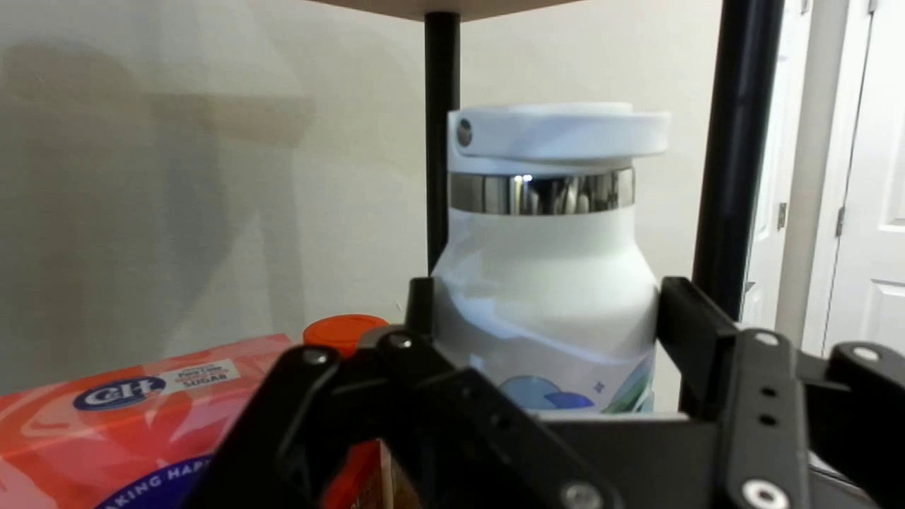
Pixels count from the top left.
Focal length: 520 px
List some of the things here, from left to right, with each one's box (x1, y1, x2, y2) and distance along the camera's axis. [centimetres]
1. pink sugar bag: [0, 335, 291, 509], 15.3 cm
2. red-capped spice container: [303, 315, 388, 509], 26.0 cm
3. black metal shelf post: [424, 12, 460, 273], 41.1 cm
4. black metal shelf post: [692, 0, 783, 321], 26.8 cm
5. white door: [741, 0, 810, 329], 190.1 cm
6. white door: [824, 0, 905, 353], 191.4 cm

